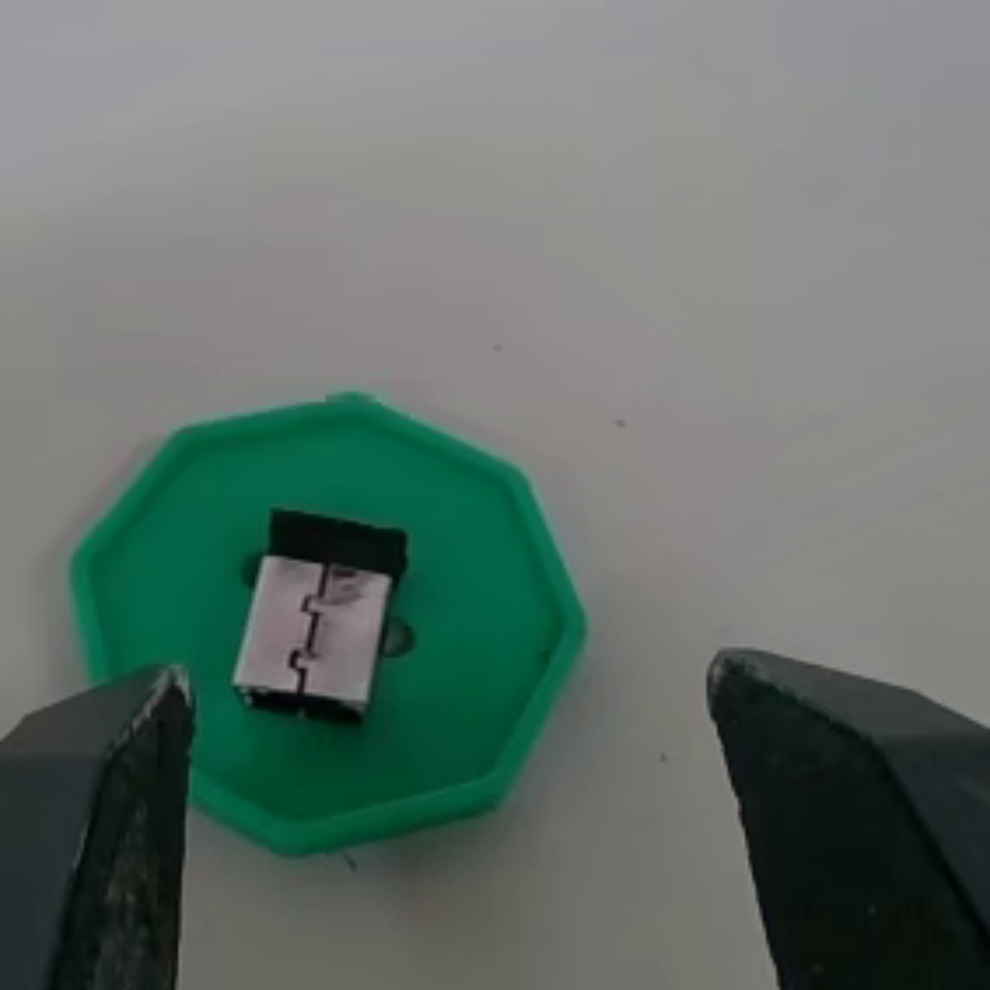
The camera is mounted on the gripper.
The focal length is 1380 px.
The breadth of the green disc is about 2in.
